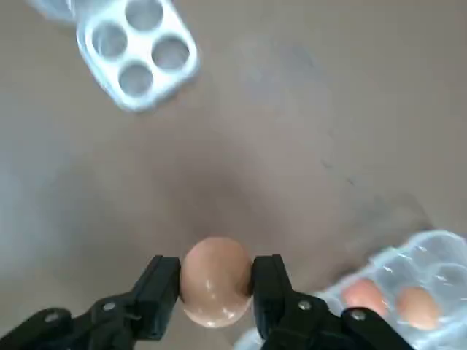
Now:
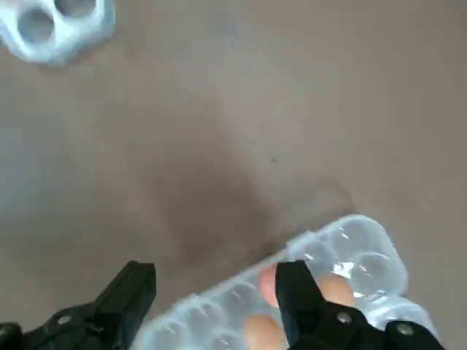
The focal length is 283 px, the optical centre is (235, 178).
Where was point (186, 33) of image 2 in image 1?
[265, 71]
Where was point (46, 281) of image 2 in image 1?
hidden
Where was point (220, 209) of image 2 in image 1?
[300, 230]
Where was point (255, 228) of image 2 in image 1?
[333, 246]
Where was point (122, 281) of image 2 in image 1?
on the gripper
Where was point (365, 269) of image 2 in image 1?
[444, 279]
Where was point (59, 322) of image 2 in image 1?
on the gripper
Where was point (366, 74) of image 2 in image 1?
[438, 95]
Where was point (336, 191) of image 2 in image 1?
[411, 207]
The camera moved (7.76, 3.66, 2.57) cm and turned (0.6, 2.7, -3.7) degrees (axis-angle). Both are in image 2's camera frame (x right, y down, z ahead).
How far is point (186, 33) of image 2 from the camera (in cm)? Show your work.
Match in image 1: (265, 71)
Lens distortion: small
With the camera's turn undone = (265, 71) rotated by (-0.6, -2.7, 3.7) degrees = (258, 77)
Parallax in x = 258 - 186 = 72 px
Pixels from centre = 258 - 235 = 23 px
Depth = (focal length × move right - pixels from centre × move ahead) / parallax = (283 × 7.76 - 23 × 2.57) / 72 = (2196.08 - 59.11) / 72 = 2136.97 / 72 = 29.7 cm
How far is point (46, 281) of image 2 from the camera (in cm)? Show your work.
Match in image 1: hidden, so can't triangulate
Depth ≈ 34.3 cm
